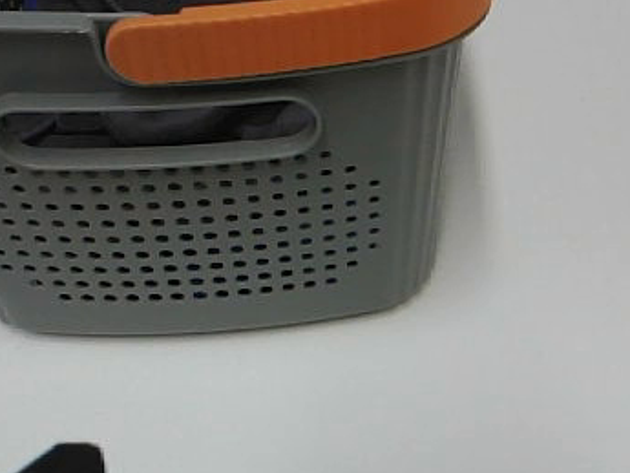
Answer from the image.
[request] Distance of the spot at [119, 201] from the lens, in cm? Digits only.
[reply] 37.3
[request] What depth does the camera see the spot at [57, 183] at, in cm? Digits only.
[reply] 36.6
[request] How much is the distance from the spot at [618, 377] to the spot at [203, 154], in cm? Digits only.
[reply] 22.6
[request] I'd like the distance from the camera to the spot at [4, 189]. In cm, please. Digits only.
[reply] 37.1
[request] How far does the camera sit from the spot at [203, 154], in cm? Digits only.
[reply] 35.3
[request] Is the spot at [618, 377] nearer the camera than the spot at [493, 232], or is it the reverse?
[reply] spot at [618, 377]
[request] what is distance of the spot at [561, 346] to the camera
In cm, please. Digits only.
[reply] 44.0
